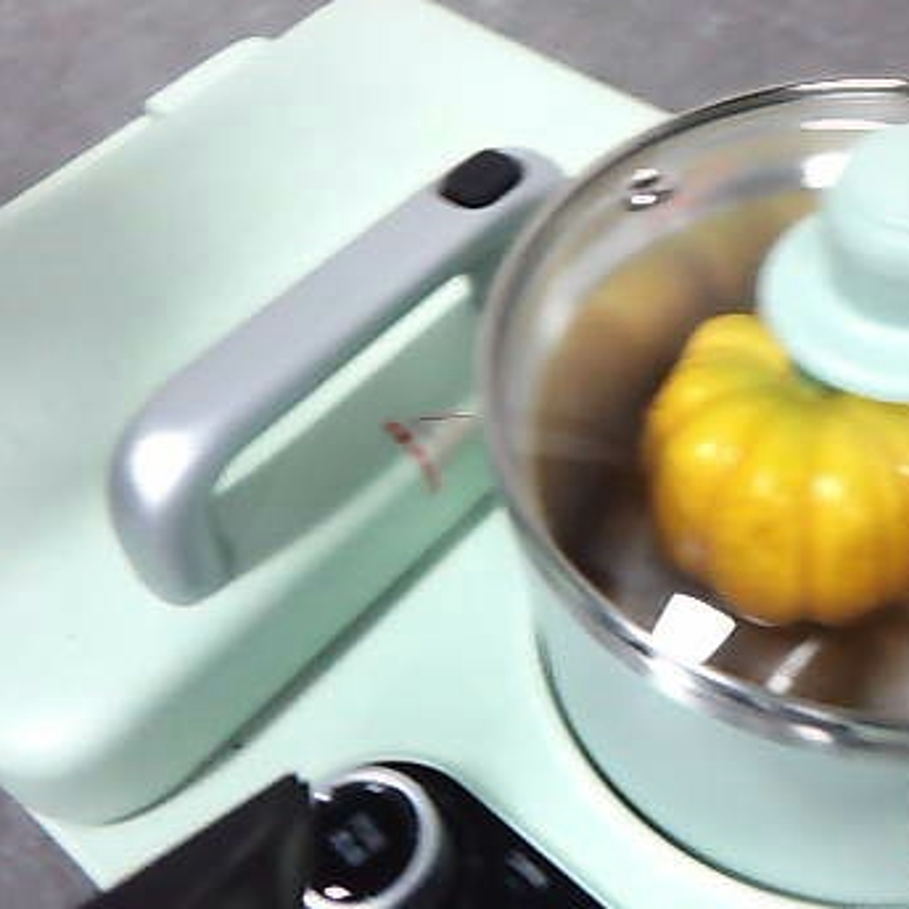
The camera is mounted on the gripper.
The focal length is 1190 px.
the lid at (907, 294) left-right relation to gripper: right
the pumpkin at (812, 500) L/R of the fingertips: right
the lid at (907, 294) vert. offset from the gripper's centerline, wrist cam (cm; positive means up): 3.7
